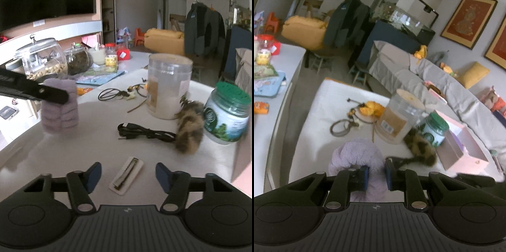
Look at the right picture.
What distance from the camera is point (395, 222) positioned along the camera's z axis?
0.157 feet

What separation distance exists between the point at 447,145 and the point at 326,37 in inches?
64.63

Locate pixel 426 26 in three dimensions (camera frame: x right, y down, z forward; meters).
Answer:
(0.817, -1.749, 2.004)

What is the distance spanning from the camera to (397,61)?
1824mm

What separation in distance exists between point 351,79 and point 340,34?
0.633m

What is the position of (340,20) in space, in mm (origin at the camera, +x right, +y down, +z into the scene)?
(-423, -1158, 1241)

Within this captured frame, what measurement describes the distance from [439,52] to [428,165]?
2.110 metres

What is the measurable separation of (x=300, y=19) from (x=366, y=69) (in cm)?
110.6

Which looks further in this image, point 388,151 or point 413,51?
point 413,51

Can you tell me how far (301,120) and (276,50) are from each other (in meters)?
0.522

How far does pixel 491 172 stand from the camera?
0.680 m

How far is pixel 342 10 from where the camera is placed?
117.2 centimetres

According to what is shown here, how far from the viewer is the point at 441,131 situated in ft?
1.098

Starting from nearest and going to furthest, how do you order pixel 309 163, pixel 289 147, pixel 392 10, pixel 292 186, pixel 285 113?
pixel 292 186 < pixel 309 163 < pixel 285 113 < pixel 289 147 < pixel 392 10

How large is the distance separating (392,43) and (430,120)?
1913mm

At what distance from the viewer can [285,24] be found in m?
1.107

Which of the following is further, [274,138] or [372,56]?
[372,56]

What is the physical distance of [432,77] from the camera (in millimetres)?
1712

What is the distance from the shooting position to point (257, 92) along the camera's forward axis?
13.22 inches

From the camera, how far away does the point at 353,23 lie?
1.376 metres

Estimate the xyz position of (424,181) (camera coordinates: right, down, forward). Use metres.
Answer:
(0.030, 0.037, 0.090)

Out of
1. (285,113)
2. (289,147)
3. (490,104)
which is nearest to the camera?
(285,113)

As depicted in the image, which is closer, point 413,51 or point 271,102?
point 271,102
